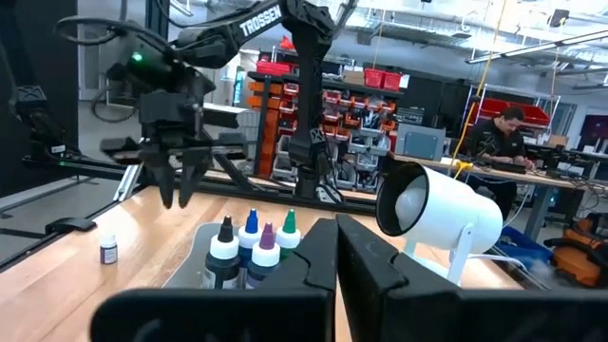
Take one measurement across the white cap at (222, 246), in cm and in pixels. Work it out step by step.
Physical span ~ 2.7 cm
Edge pixels: (210, 246), (238, 248)
Span in pixels = sqrt((238 - 210)**2 + (248 - 246)**2) = 28 px
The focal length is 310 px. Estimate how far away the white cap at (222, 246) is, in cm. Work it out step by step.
Distance from the camera = focal length * physical span / span in pixels = 310 * 2.7 / 28 = 29.9 cm
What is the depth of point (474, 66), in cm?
458.0
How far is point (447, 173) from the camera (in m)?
2.183
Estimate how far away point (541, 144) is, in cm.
340.4
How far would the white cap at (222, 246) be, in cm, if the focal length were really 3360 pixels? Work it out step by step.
Distance from the camera = focal length * physical span / span in pixels = 3360 * 2.7 / 28 = 324.0 cm
